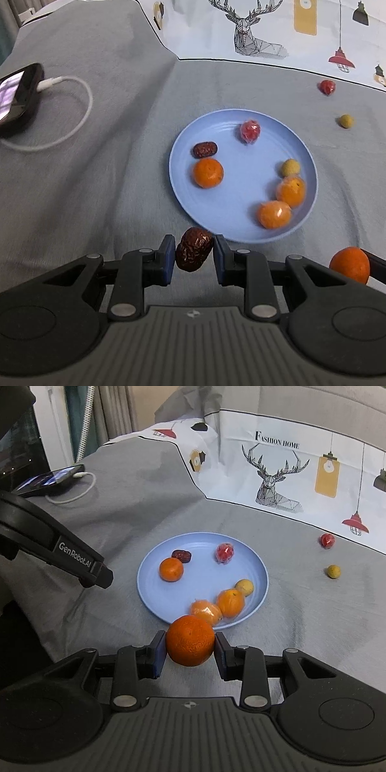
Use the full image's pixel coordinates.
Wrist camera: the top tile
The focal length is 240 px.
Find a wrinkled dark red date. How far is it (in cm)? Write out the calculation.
Location: (194, 254)
Endpoints: (184, 270), (203, 228)
Apparent size = sqrt((203 - 184)^2 + (270 - 228)^2) = 46 px
True size ≈ 2.7 cm
Depth = focal length * true size / apparent size = 240 * 2.7 / 46 = 14.1 cm
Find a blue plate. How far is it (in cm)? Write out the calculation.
Location: (179, 174)
Endpoints: (173, 144), (313, 207)
Apparent size = sqrt((313 - 173)^2 + (207 - 144)^2) = 154 px
True size ≈ 19.8 cm
Depth = focal length * true size / apparent size = 240 * 19.8 / 154 = 30.9 cm
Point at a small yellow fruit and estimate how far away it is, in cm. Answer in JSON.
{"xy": [290, 167], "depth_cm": 30.6}
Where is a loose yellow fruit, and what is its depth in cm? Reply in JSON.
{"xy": [346, 121], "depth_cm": 37.0}
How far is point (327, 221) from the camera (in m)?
0.292
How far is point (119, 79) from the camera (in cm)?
24.4
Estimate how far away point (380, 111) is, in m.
0.403
